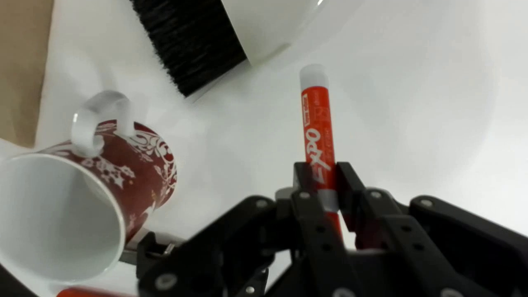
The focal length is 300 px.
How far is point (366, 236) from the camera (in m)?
0.123
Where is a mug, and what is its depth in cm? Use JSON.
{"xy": [140, 173], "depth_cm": 21.6}
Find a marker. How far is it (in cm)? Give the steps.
Pixel: (318, 128)
Endpoints: (305, 156), (334, 153)
Size in pixels = √((334 - 305)² + (156 - 153)²) = 29 px
Physical size ≈ 1.6 cm
Depth = focal length · physical size / size in pixels = 300 · 1.6 / 29 = 16.6 cm
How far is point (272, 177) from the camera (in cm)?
26.9
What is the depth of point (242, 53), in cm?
22.3
